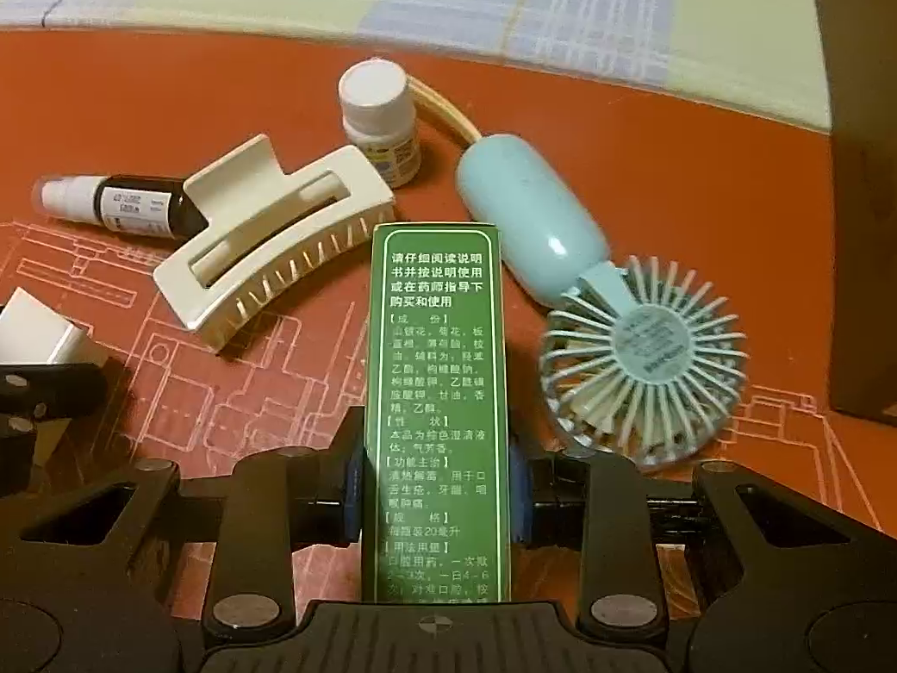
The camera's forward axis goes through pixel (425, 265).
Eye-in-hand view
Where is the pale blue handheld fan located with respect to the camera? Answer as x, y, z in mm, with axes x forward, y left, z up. [179, -50, -19]
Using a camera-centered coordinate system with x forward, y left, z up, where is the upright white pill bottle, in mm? [222, 18, 52]
